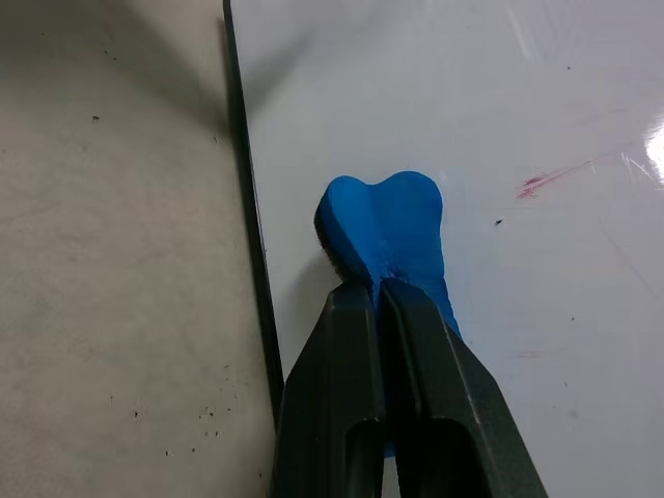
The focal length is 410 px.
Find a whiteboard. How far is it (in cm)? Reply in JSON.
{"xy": [498, 115], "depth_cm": 11.7}
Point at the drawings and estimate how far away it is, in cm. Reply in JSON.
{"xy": [555, 180], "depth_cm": 10.7}
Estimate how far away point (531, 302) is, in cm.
10.2
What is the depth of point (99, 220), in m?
0.113
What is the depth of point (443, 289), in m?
0.108
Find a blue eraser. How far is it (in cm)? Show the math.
Pixel: (386, 233)
Opposite edges: (339, 265), (441, 250)
Span in pixels = sqrt((441 - 339)^2 + (265 - 250)^2) = 103 px
Physical span: about 2.7 cm
Depth = focal length * physical span / span in pixels = 410 * 2.7 / 103 = 10.7 cm
